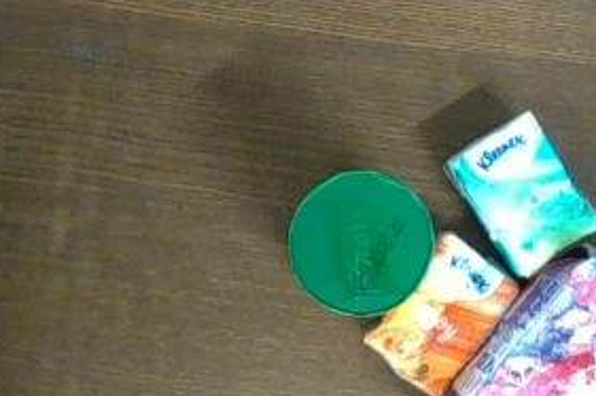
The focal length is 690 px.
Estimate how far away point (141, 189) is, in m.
0.398
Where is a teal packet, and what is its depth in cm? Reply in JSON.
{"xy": [512, 181], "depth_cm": 36.0}
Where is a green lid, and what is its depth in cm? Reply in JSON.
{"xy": [361, 231], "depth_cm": 31.0}
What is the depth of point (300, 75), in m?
0.396
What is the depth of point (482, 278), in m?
0.366
